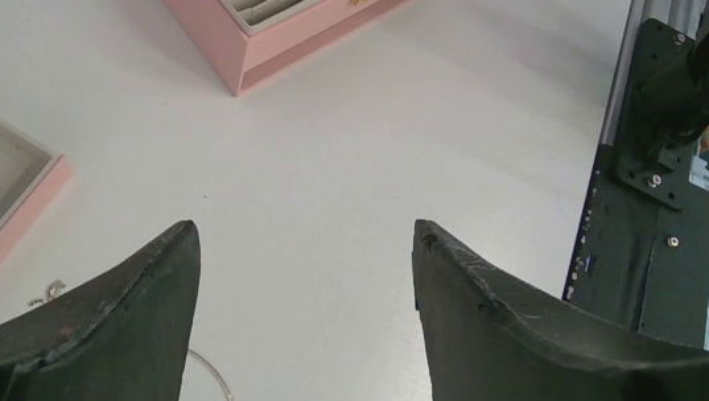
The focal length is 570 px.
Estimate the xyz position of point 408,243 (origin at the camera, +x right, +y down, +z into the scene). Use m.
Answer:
(0.040, 0.032, 0.438)

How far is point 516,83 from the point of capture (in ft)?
1.70

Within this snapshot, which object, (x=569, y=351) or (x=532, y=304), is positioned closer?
(x=569, y=351)

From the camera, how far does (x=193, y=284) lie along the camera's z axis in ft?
0.46

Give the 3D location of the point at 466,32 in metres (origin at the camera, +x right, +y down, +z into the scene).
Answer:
(0.102, -0.155, 0.521)

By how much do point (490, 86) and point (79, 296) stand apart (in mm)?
463

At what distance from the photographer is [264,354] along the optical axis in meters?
0.38

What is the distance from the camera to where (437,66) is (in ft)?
1.64

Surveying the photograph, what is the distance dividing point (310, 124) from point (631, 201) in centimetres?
28.5

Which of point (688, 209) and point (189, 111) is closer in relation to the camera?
point (189, 111)

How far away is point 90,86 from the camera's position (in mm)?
401

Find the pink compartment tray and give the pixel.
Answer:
(17, 230)

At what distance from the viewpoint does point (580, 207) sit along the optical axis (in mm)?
493

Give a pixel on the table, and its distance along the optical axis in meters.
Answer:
[303,256], 0.410 meters

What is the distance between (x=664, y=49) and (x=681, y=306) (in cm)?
25.5

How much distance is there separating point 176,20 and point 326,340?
0.27 metres

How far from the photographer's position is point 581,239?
0.48 meters

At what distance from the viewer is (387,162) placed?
454 mm

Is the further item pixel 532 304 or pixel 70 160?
pixel 70 160
